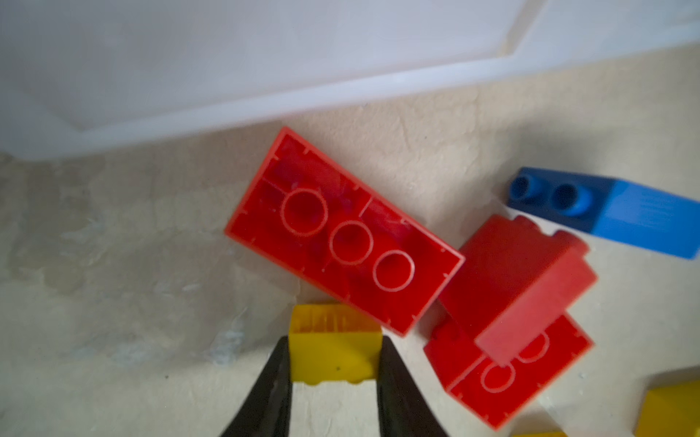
Report the depth value at the point at (111, 340). Answer in a sentence. Answer: Its depth is about 0.098m.
At what distance from the camera does the upturned red lego located at (343, 230) appear? Tell me briefly. Answer: 0.078m.
Need depth of the small yellow lego located at (335, 348) from the camera. Answer in a sentence. Answer: I'd estimate 0.085m.
At what distance from the camera does the point at (368, 321) appear? Tell me briefly. Answer: Around 0.088m.
What depth does the camera see the point at (475, 411) at? Tell me briefly. Answer: Approximately 0.091m.
For this image, determine the depth of the point at (347, 338). Answer in a sentence. Answer: It's about 0.084m away.
